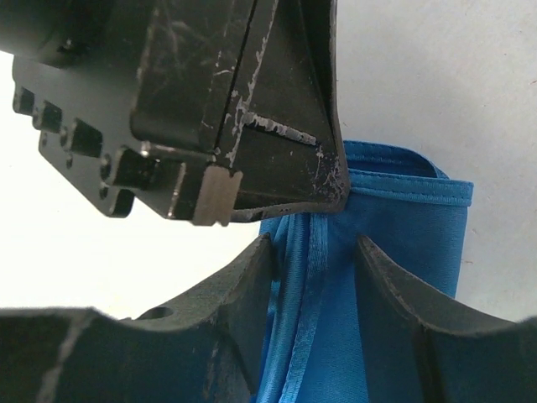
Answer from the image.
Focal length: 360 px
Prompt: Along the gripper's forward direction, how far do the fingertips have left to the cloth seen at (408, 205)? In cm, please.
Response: 0.9 cm.

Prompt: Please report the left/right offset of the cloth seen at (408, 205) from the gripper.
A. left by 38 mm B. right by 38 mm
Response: B. right by 38 mm

